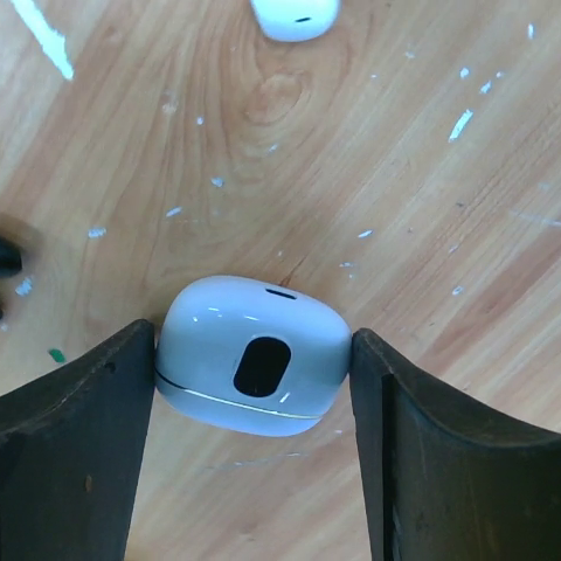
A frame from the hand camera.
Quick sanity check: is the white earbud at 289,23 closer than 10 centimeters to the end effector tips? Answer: Yes.
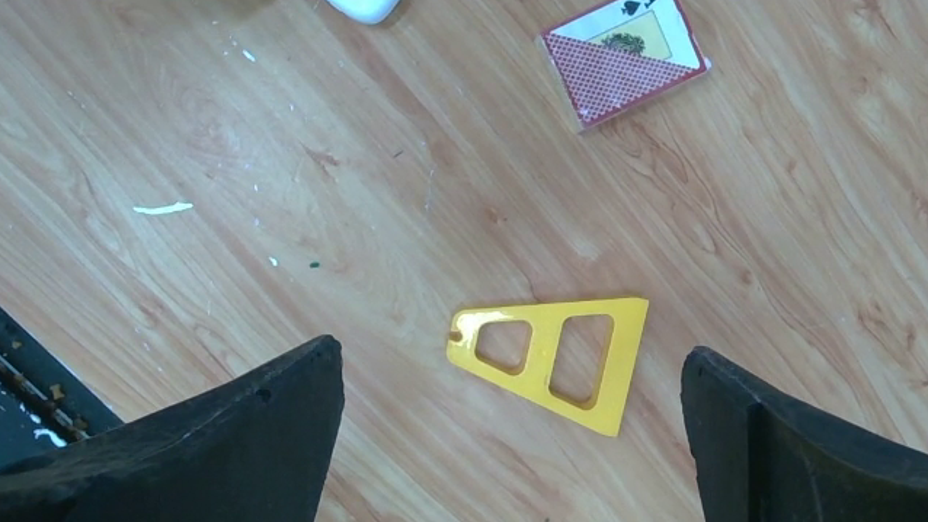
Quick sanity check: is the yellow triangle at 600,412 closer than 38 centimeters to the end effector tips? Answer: Yes.
